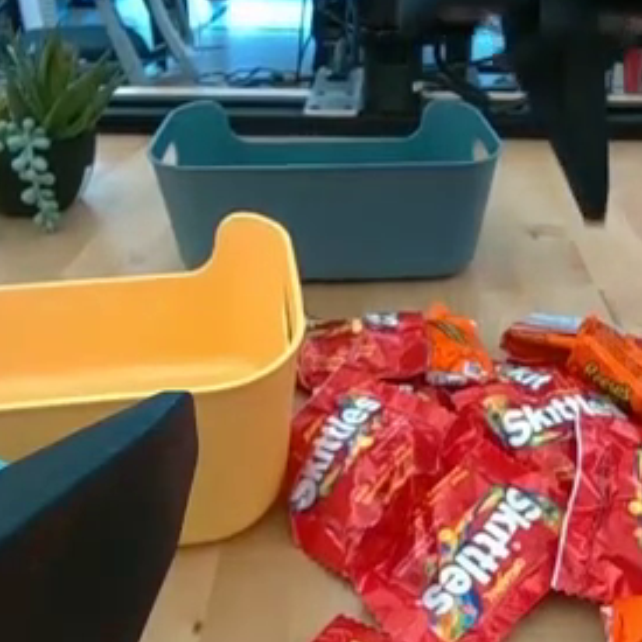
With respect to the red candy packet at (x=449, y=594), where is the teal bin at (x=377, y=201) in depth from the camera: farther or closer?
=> Farther.
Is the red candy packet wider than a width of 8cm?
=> No.
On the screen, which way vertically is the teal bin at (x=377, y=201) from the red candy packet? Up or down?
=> Up.
